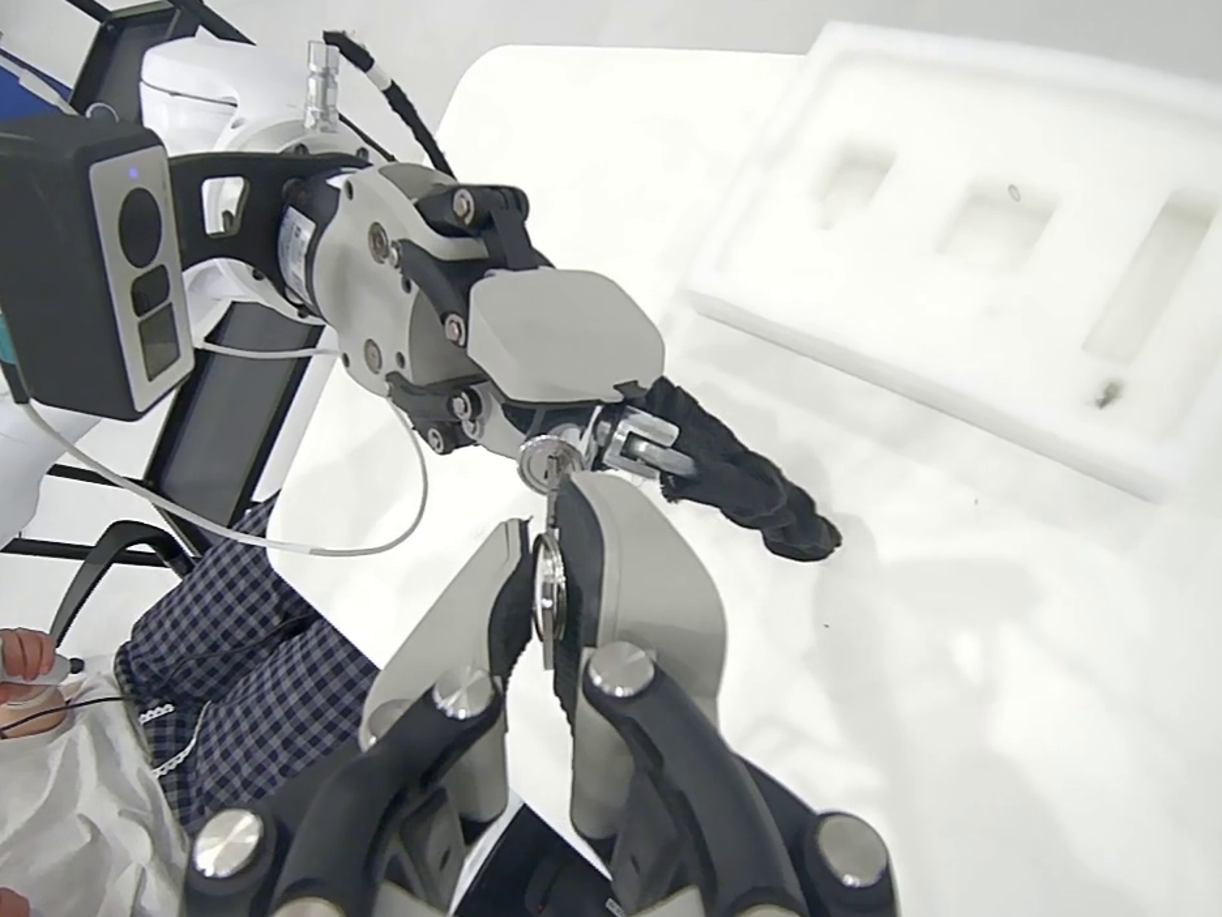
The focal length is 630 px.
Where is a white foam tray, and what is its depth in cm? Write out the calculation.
Pixel: (1055, 250)
Edge pixels: (941, 409), (1088, 57)
Size in the image = √((1088 - 941)² + (409 - 57)²) = 381 px
Actual size ≈ 21.3 cm
Distance = focal length × actual size / size in the image = 630 × 21.3 / 381 = 35.2 cm
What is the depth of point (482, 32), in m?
1.536
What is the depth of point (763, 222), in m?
0.418
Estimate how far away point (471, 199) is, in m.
0.176
